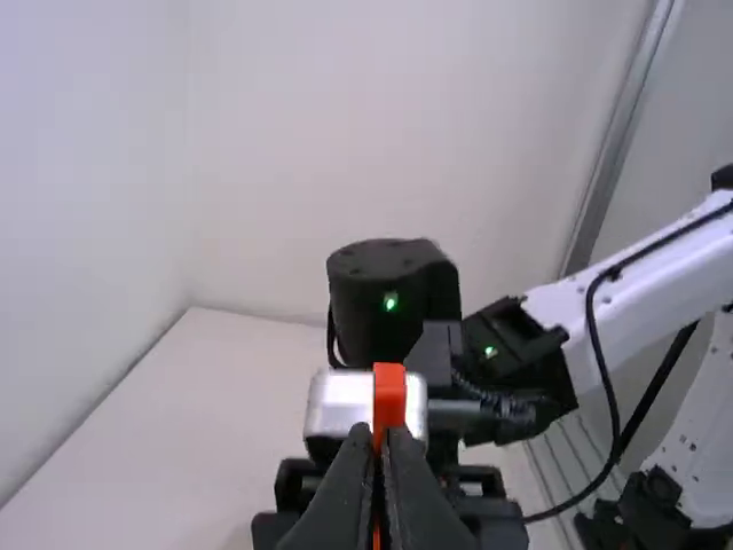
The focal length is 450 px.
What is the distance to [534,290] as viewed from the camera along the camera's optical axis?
1.046 feet

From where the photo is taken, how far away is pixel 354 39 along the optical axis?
0.792m

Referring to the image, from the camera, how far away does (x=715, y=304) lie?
305 millimetres

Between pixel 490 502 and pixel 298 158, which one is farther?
pixel 298 158

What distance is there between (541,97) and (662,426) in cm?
68.4

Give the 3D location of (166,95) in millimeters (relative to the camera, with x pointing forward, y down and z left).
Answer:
(770, -319, 364)

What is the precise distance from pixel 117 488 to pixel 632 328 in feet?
1.943

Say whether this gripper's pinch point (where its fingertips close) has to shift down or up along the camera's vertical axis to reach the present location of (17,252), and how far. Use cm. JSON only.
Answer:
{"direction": "up", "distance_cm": 6.4}

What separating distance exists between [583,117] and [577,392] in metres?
0.708

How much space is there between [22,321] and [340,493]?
610mm

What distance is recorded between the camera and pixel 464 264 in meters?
0.951

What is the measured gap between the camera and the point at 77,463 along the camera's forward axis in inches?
22.29

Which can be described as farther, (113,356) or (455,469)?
(113,356)

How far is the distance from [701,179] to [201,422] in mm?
873

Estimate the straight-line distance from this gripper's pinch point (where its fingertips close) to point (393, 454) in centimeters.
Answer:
2.1

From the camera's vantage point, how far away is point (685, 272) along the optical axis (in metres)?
0.286

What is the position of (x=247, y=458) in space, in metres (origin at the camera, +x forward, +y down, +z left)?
(0.621, 0.251, 0.179)

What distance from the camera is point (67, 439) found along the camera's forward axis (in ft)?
1.970

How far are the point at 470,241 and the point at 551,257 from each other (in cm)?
17.7

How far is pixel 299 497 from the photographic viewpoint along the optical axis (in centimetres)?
19.8

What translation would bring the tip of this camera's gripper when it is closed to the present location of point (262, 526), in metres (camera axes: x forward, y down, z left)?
(0.080, 0.063, 0.045)

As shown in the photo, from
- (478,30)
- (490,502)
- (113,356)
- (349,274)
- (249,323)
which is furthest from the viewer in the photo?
(249,323)

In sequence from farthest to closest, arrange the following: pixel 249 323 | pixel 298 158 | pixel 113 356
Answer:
1. pixel 249 323
2. pixel 298 158
3. pixel 113 356

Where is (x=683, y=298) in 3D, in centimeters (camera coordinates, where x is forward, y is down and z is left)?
(29.5, 1.3, -20.4)

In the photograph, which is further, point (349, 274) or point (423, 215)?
point (423, 215)

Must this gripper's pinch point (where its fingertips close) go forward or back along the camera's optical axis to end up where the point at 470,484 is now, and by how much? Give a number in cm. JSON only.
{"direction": "forward", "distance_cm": 11.3}

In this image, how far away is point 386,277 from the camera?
0.234 metres
